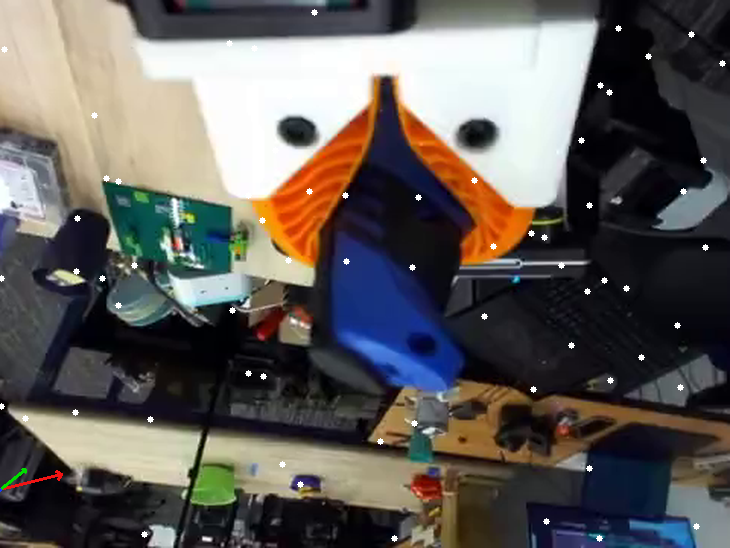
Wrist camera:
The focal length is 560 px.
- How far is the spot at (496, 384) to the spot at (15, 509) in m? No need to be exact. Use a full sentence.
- The vector from the spot at (496, 384) to the spot at (15, 509) has a length of 5.0m.
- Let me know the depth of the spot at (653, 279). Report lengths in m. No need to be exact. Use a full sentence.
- The camera sees the spot at (653, 279) at a depth of 1.4m.
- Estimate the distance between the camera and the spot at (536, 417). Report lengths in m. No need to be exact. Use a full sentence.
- From the lens, the spot at (536, 417) is about 1.6m away.
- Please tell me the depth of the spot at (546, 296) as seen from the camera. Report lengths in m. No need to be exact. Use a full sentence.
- The spot at (546, 296) sits 0.9m from the camera.
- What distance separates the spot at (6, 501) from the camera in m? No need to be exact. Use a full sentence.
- From where the picture was taken, the spot at (6, 501) is about 4.8m away.
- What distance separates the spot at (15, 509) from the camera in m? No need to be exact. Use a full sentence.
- Measured from the camera, the spot at (15, 509) is 4.8m away.
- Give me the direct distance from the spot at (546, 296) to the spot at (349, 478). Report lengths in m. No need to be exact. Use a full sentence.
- The 3D distance between the spot at (546, 296) and the spot at (349, 478) comes to 1.9m.
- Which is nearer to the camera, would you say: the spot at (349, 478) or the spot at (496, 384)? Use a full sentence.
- Of the spot at (349, 478) and the spot at (496, 384), nearest the camera position is the spot at (496, 384).
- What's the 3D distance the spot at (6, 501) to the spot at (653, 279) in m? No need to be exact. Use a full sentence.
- The estimated distance from the spot at (653, 279) to the spot at (6, 501) is 5.4m.
